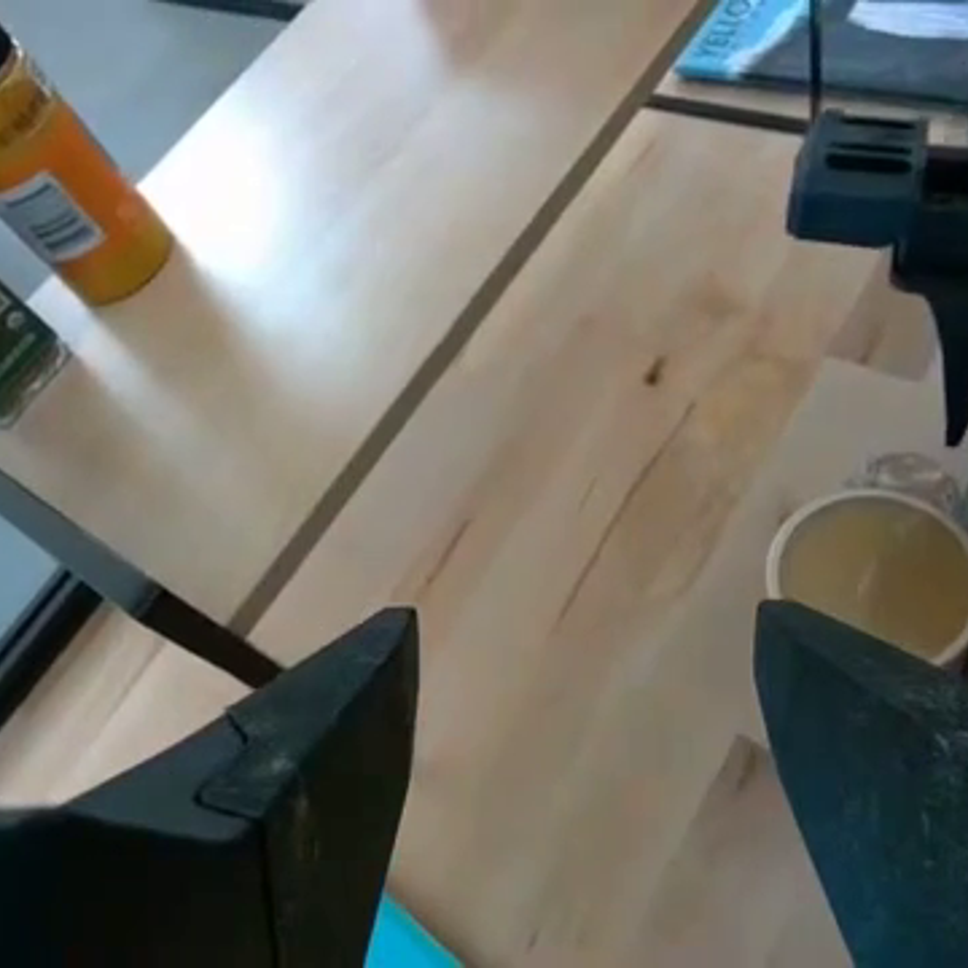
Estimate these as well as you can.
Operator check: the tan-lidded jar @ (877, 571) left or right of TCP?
Right, no doubt.
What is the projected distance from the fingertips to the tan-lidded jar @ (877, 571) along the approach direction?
Roughly 12.9 cm ahead of the tips.
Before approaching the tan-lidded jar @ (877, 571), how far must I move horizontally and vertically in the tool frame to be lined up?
Move 9.8 cm right and 5.1 cm down.
